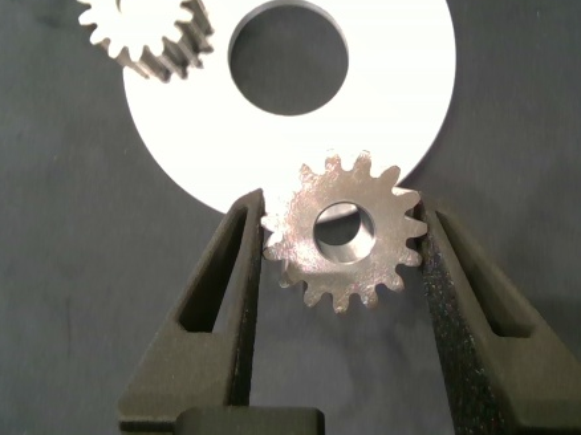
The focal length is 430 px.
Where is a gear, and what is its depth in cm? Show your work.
Location: (342, 271)
Edges: (305, 288), (397, 168)
Size in the image = sqrt((397 - 305)^2 + (288 - 168)^2) = 151 px
Physical size: about 3.7 cm
Distance from the camera = focal length * physical size / size in the image = 430 * 3.7 / 151 = 10.5 cm
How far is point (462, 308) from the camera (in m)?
0.084
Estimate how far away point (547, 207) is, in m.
0.185
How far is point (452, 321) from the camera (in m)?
0.089
